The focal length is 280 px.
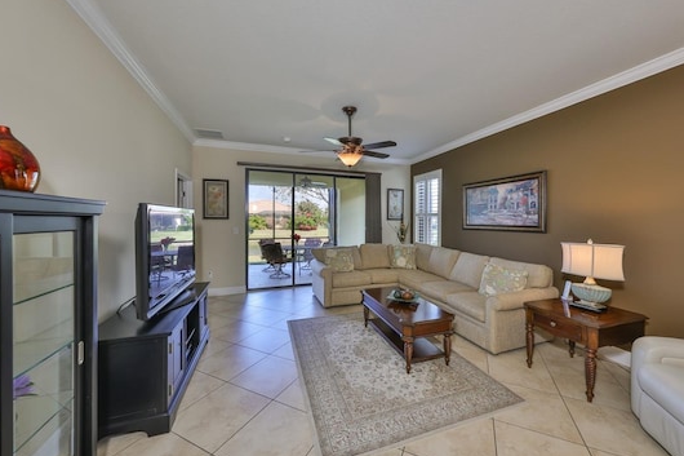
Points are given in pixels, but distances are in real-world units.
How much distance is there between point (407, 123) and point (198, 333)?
142 inches

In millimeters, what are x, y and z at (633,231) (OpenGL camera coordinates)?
(2714, -29, -2448)

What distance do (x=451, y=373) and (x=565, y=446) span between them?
875 millimetres

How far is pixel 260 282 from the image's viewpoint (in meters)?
5.66

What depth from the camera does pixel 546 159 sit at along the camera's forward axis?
3212 millimetres

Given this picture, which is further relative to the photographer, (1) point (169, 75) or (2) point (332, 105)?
(2) point (332, 105)

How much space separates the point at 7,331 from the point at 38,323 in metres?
0.38

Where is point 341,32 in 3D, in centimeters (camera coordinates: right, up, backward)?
(0, 144, -199)

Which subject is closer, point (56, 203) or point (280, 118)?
point (56, 203)

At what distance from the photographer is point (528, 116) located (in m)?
3.37

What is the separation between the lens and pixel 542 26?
187cm

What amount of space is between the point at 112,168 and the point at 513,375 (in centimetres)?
377

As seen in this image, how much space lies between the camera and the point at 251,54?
2.31 metres

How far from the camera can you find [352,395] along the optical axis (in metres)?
2.19

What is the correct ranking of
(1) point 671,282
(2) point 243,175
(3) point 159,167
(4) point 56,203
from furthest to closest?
(2) point 243,175, (3) point 159,167, (1) point 671,282, (4) point 56,203

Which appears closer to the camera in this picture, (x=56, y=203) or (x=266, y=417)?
(x=56, y=203)

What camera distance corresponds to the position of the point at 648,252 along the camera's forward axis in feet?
7.71

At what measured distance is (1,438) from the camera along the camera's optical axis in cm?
89

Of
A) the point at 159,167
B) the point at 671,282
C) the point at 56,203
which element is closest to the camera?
the point at 56,203

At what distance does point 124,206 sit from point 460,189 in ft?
14.8

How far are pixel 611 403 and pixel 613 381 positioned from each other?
0.39 m

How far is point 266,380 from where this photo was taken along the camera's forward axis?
2455mm

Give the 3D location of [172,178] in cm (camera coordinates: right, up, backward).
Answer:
(-221, 66, -371)
